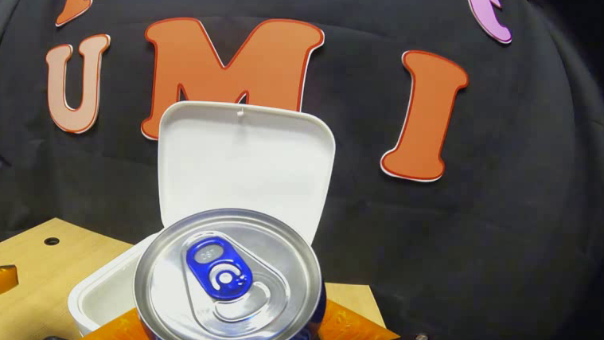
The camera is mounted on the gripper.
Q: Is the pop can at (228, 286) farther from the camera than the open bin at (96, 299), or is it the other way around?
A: The open bin
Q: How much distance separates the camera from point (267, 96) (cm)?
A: 43.2 centimeters
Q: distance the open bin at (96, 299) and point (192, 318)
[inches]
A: 7.1 inches
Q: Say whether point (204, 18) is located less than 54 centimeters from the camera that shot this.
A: Yes
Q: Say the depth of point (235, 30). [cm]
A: 39.2 centimeters
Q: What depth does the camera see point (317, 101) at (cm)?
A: 44.6 centimeters
